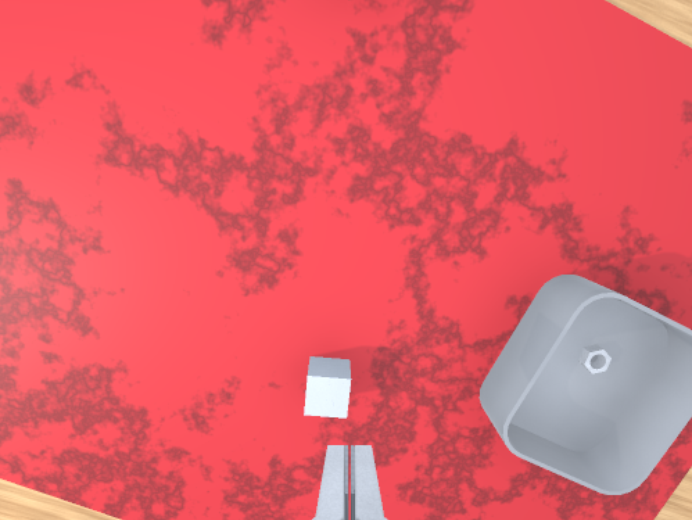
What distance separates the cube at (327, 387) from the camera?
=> 208 millimeters
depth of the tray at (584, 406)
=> 236 millimeters
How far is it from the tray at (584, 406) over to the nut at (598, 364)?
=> 28 millimeters
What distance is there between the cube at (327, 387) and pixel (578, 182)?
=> 164 millimeters
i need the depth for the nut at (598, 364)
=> 227 millimeters
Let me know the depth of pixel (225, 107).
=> 199 millimeters
